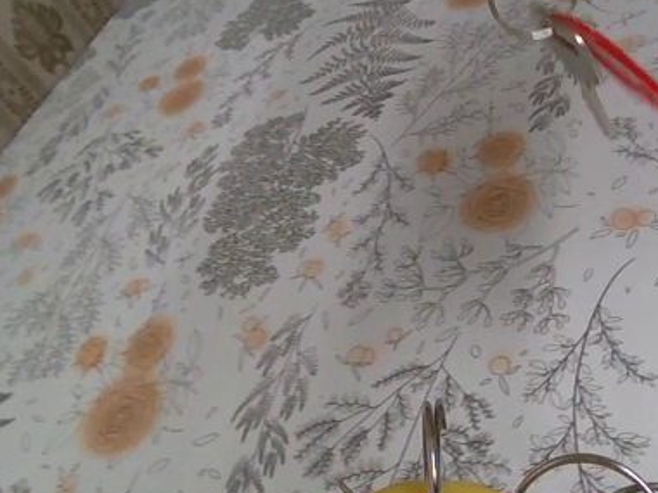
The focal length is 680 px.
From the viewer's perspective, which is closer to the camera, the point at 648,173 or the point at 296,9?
the point at 648,173

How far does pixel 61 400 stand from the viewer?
38.2 cm

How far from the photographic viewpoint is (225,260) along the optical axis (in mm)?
402

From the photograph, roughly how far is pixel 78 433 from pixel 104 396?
0.070 ft

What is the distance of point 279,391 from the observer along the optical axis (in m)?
0.323

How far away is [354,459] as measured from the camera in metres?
0.283

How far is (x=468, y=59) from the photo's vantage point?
1.428ft

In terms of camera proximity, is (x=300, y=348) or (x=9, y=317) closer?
(x=300, y=348)

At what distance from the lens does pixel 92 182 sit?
1.716 ft

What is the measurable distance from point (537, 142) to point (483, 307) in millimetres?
110

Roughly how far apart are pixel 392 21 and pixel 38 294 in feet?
1.011

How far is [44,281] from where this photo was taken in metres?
0.465

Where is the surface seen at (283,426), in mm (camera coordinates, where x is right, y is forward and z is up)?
(-20, 309, -82)

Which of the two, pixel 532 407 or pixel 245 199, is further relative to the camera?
pixel 245 199

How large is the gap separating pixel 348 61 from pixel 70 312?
0.251 metres

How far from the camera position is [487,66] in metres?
0.423

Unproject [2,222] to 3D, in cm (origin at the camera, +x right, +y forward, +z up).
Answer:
(-24.0, 53.7, 1.7)

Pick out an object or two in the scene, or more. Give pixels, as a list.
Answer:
- split ring (518,14)
- red key (608,57)
